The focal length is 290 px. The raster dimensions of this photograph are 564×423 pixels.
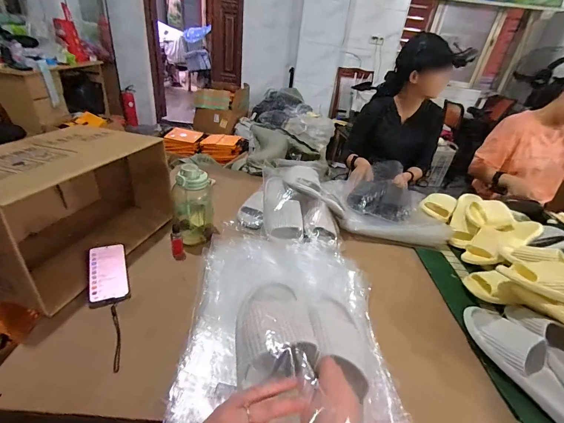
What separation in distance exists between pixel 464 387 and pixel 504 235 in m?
0.47

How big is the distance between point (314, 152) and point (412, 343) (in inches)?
42.38

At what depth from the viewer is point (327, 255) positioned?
2.500 feet

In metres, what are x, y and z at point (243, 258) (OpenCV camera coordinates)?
(-0.092, 0.113, 0.686)

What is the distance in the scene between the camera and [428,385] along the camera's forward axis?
2.236ft

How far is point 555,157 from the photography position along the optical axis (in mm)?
1376

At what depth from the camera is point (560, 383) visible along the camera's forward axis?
559mm

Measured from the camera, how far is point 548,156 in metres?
1.37

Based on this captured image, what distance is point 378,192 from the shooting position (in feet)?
3.50

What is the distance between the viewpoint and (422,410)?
674 millimetres

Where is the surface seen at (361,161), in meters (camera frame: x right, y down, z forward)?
(0.368, -0.233, 1.330)

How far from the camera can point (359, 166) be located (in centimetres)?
130.5

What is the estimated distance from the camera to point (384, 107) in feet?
4.71

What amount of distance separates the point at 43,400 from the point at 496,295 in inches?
38.04

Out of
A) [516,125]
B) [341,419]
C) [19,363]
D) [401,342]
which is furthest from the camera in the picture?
[516,125]

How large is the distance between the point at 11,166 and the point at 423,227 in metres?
1.07

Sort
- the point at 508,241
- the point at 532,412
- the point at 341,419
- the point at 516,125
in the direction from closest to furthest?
the point at 341,419 → the point at 532,412 → the point at 508,241 → the point at 516,125

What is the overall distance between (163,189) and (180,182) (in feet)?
0.57

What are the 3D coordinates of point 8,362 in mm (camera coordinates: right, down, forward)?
(-455, 251, 478)

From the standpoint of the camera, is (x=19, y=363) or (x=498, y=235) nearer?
(x=19, y=363)

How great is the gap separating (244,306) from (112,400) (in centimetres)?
33.8

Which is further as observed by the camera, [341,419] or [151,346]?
[151,346]
